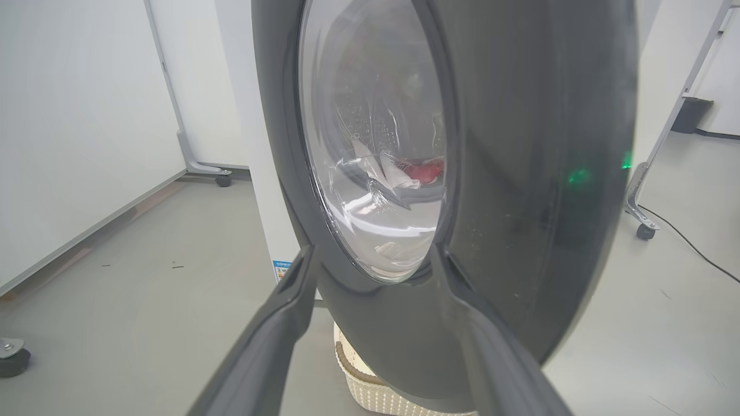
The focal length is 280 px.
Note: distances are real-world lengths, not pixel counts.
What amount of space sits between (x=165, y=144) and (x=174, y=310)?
0.52 m

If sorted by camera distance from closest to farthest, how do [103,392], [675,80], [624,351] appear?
[675,80] < [103,392] < [624,351]

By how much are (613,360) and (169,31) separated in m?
1.23

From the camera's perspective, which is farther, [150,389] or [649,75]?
[150,389]

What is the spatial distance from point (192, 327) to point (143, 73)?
657mm

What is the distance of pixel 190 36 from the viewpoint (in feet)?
2.33

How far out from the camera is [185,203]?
0.83m

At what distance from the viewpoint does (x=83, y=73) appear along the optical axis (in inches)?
23.28

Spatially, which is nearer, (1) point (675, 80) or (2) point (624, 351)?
(1) point (675, 80)

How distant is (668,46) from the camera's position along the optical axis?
0.27 meters

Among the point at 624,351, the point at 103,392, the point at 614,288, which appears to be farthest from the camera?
the point at 614,288

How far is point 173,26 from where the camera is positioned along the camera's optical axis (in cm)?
69.9

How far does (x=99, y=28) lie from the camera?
60.0 centimetres

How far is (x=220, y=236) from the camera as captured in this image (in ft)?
2.37

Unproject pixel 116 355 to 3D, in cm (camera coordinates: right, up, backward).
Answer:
(-42.7, -26.1, -45.3)

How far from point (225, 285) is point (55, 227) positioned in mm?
413

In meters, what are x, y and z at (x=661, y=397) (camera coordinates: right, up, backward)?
(0.484, -0.331, -0.441)

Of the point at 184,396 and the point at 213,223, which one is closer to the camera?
the point at 184,396

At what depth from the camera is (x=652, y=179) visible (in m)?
1.17

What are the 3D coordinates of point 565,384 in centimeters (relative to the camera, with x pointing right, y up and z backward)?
(32.5, -30.9, -46.0)

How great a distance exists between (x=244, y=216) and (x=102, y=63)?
0.48 metres

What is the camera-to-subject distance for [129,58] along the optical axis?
67.3 cm

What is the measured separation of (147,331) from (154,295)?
0.289ft
